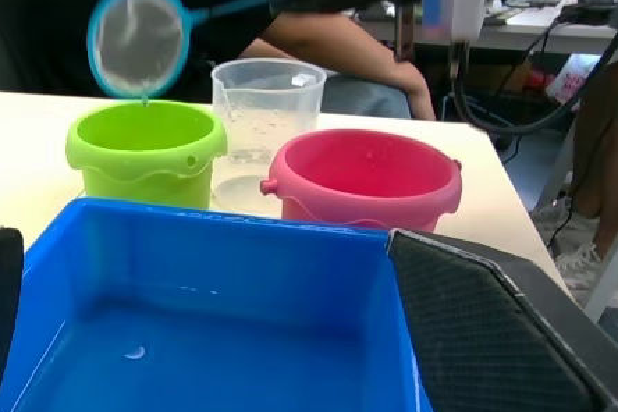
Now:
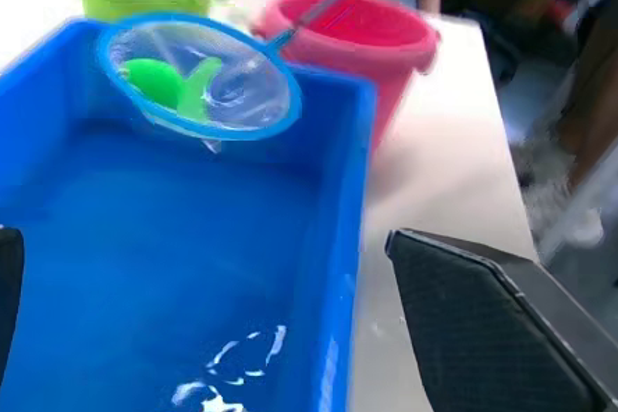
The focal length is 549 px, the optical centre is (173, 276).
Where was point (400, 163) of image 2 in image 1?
hidden
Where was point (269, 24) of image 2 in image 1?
[280, 183]
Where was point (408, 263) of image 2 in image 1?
on the gripper
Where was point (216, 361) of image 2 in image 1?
out of view
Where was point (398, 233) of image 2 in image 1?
on the gripper
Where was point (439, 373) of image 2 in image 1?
on the gripper
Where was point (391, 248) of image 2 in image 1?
on the gripper
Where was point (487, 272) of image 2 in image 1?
on the gripper
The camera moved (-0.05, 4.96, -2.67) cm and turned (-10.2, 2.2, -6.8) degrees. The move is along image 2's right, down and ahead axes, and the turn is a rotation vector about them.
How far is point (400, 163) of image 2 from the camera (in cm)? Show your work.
Match in image 1: hidden, so can't triangulate
Depth ≈ 40.2 cm
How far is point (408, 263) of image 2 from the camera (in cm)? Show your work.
Match in image 1: it moves with the camera, so can't triangulate
Depth ≈ 9.3 cm
